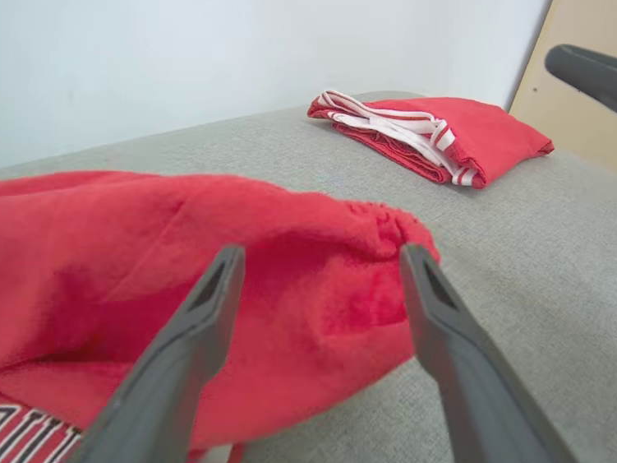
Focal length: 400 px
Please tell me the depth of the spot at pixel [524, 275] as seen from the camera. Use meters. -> 0.268 m
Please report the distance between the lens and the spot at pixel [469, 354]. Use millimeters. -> 67 mm
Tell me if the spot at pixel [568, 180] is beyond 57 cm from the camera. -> No
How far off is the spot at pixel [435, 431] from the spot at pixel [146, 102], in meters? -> 0.488 m
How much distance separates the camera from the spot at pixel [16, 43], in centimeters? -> 38.1 cm
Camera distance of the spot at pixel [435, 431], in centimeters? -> 16.9 cm
